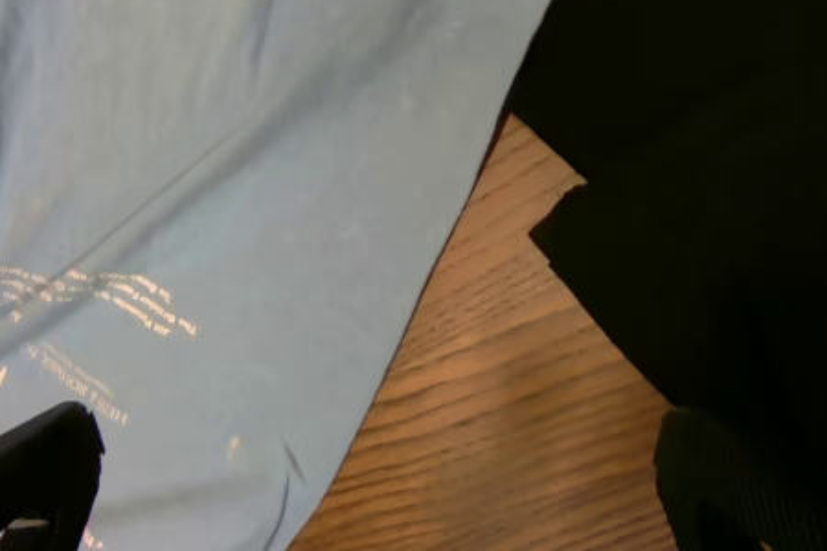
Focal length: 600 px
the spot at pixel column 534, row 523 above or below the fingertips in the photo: below
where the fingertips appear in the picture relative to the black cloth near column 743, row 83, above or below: below
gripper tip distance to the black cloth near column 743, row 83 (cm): 21.4
